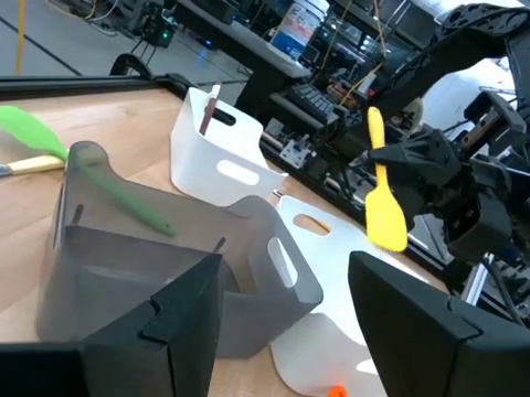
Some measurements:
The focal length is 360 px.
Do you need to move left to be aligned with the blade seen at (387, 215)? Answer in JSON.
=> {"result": false}
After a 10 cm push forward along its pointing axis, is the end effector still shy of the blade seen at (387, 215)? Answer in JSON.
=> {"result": true}
